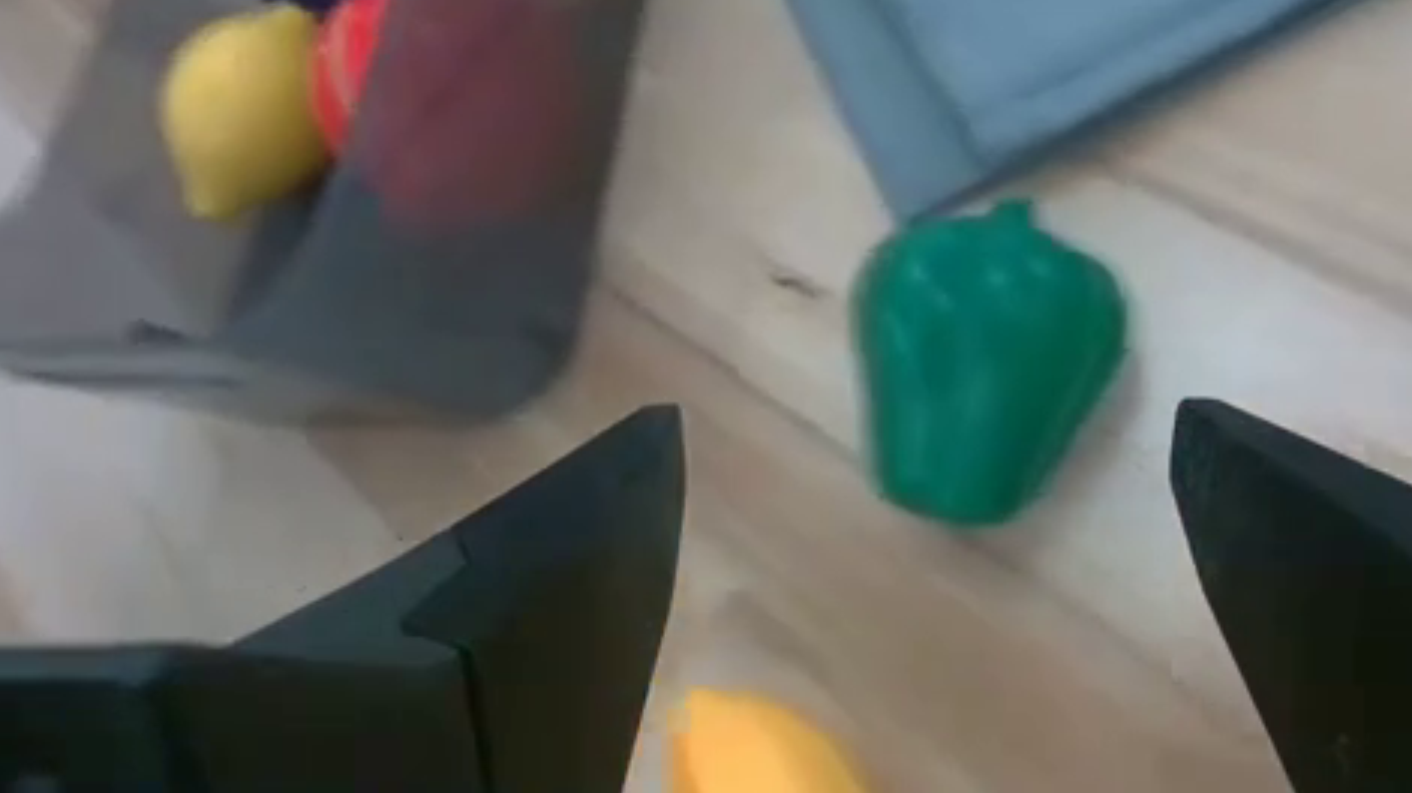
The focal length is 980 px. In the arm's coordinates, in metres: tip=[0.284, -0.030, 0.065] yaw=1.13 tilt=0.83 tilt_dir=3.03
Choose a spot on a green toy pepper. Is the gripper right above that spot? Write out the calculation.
Green toy pepper: at (992, 361)
Spot straight below the gripper: (1023, 517)
Error right in the picture: about 0.000 m
Error up in the picture: about 0.022 m
Picture right, in the arm's axes = (cos(yaw), sin(yaw)) = (cos(1.13), sin(1.13)) = (0.427, 0.904)
Picture up, in the arm's axes = (-sin(yaw), cos(yaw)) = (-0.904, 0.427)
Move = error right * picture right + error up * picture up = 0.000 * (0.427, 0.904) + 0.022 * (-0.904, 0.427) = (-0.020, 0.009) m
Target = tip + move = (0.284, -0.030) + (-0.020, 0.009) = (0.264, -0.021) m
Length of the move = sqrt((-0.020)^2 + 0.009^2) = 0.022 m
Lined up (within 0.02 m)? 0.022 >= 0.02, so no
